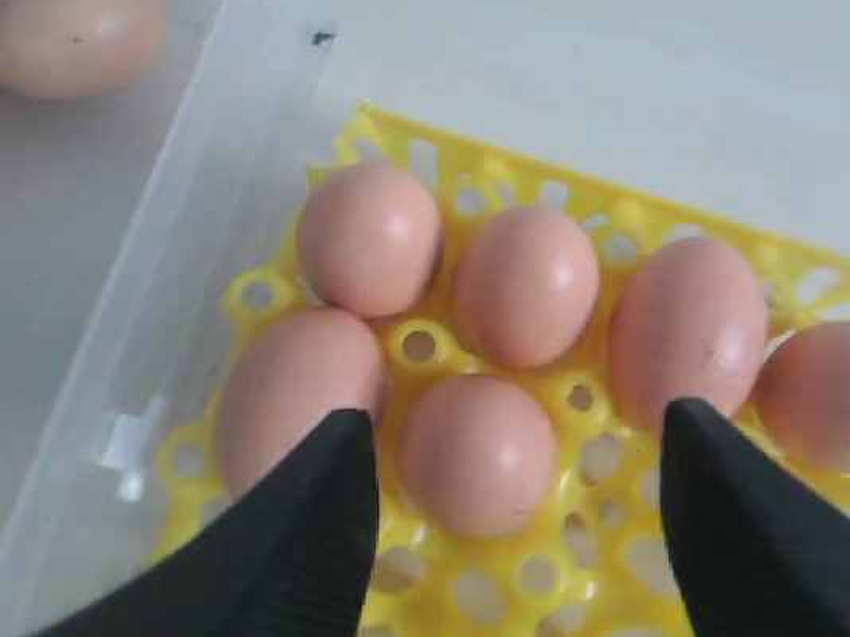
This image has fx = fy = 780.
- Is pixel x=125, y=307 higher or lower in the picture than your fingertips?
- Higher.
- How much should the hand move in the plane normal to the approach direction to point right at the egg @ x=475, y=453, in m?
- Left 0.009 meters; down 0.040 meters.
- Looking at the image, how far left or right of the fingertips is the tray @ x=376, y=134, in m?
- Left 0.044 meters.
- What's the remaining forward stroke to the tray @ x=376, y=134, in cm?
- 16.0 centimeters.
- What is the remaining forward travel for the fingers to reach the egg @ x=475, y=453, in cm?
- 6.0 centimeters.
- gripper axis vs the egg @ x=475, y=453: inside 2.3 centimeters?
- No.
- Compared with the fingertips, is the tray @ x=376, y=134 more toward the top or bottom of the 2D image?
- Top.
